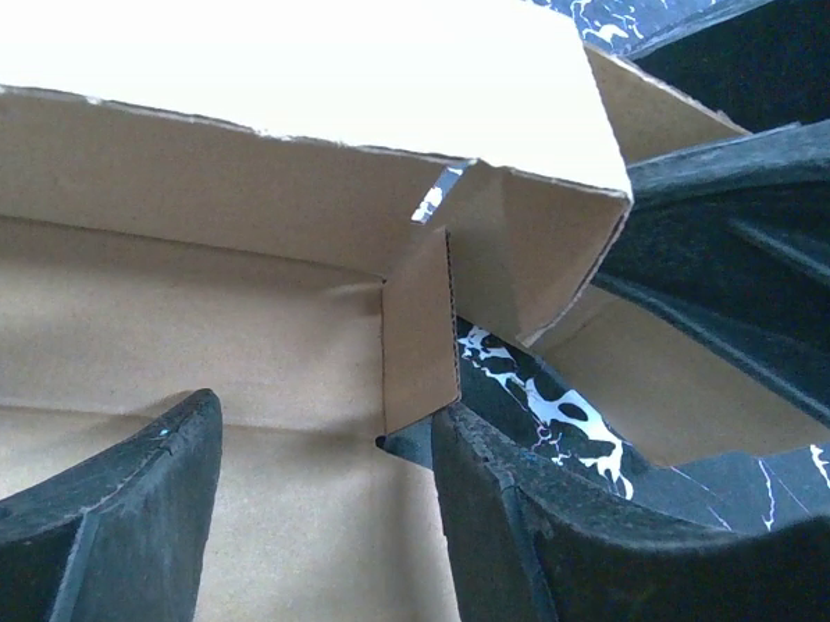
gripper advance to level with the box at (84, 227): 34 mm.
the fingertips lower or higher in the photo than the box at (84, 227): Lower.
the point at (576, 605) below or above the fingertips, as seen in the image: Below.
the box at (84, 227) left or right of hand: Left.
